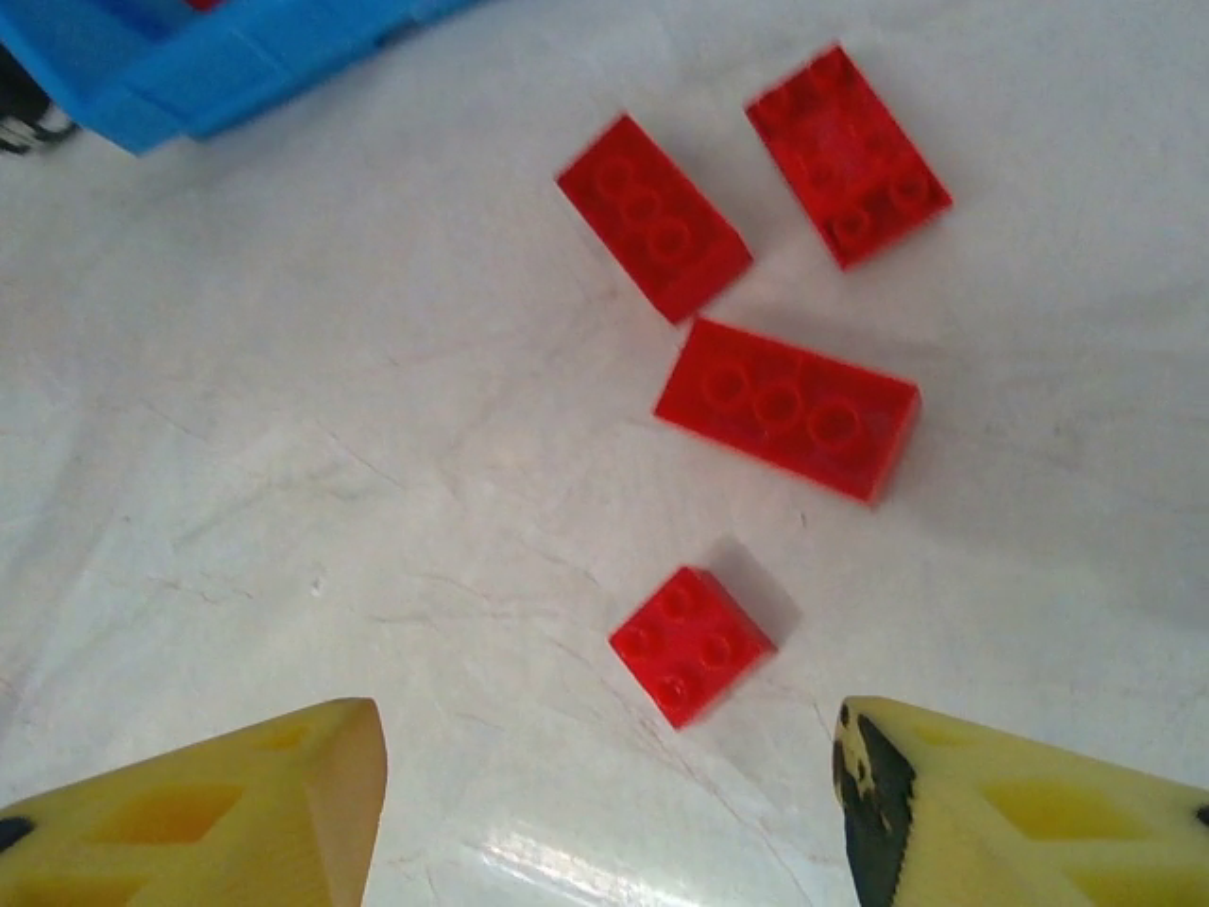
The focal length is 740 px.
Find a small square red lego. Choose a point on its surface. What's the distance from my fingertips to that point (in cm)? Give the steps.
Where the fingertips would meet: pixel (607, 736), depth ~ 9.3 cm
Small square red lego: pixel (692, 645), depth ~ 19.8 cm
Forward = object depth - fingertip depth = 19.8 - 9.3 = 10.5 cm
Right of the fingertips ~ 2.4 cm
Down from the fingertips ~ 1.5 cm
Total distance = sqrt(forward**2 + right**2 + down**2) = sqrt(10.5**2 + 2.4**2 + 1.5**2) = 10.9 cm
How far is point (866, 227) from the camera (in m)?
0.195
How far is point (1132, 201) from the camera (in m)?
0.187
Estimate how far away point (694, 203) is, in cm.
22.1
